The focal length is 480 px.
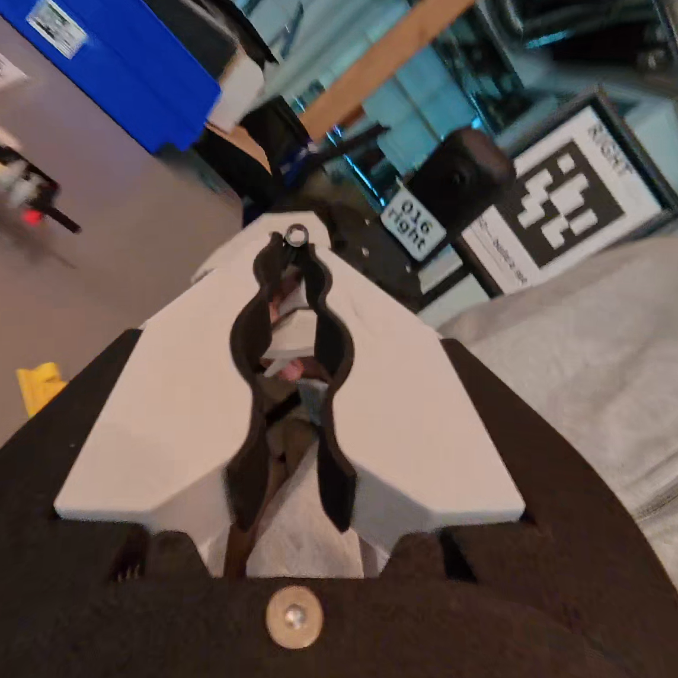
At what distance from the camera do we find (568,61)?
12.660ft

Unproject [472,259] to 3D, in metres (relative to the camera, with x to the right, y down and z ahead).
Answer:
(0.221, -0.140, 0.810)

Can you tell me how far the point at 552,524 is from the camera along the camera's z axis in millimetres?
68

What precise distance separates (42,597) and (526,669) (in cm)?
5.3

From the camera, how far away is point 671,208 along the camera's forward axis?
2.504 feet

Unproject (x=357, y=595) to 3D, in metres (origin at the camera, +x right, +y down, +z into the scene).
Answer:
(0.002, 0.027, 0.055)

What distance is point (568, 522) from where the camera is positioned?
0.225 ft

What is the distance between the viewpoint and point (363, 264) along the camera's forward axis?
0.265m

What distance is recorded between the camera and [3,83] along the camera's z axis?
30.8 centimetres

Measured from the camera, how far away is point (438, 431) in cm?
7.9

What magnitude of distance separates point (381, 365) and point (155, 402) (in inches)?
1.59

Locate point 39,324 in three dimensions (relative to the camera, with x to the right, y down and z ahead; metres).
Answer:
(-0.138, -0.008, 0.210)

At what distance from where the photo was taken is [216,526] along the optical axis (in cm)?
7.2

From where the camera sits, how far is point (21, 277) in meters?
0.217
